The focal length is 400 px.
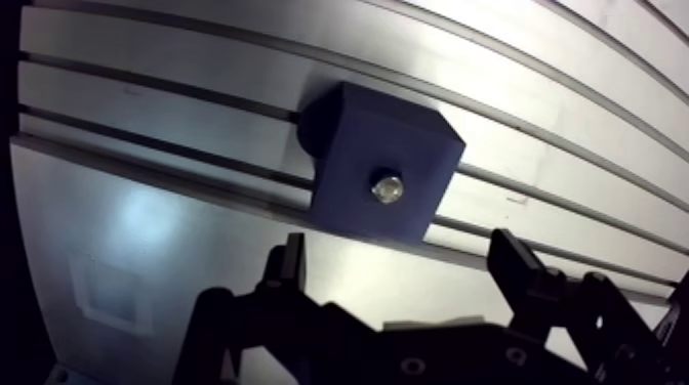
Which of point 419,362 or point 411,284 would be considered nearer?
point 419,362

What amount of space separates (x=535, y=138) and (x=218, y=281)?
29.8 cm

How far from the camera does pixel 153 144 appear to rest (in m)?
0.30

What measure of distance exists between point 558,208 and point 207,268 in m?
0.32

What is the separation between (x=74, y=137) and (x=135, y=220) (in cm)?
9.4

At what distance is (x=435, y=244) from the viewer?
1.095 feet

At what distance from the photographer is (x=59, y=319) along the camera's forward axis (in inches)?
15.11

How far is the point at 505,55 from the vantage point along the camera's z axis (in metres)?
0.26

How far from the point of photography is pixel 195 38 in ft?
0.83

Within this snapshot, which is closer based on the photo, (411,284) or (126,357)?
(411,284)

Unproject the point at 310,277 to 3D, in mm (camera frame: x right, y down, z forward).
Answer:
(-17, 71, 337)

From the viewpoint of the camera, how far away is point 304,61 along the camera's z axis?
0.26 meters

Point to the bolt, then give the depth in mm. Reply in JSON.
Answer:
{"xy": [387, 189], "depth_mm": 222}

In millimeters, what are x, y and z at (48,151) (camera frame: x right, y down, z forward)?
(-251, -41, 284)

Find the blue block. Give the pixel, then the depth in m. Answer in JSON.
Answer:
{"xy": [354, 128], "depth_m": 0.212}

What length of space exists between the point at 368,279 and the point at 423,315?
75mm

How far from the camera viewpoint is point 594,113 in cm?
26.9

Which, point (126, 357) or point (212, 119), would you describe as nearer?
point (212, 119)

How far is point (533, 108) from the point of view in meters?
0.27
